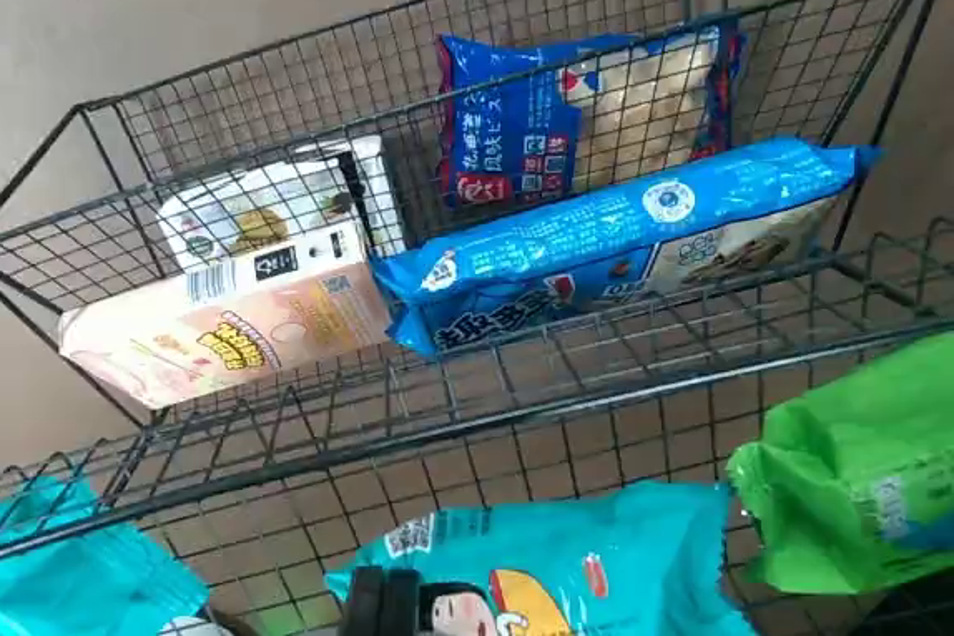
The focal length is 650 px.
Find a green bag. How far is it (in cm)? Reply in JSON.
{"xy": [855, 489], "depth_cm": 13.1}
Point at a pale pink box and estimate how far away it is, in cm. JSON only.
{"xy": [225, 327], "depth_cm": 31.6}
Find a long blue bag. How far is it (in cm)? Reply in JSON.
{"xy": [622, 239], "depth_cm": 29.2}
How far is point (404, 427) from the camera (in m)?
0.489
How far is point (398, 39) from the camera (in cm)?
42.7
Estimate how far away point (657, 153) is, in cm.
41.2
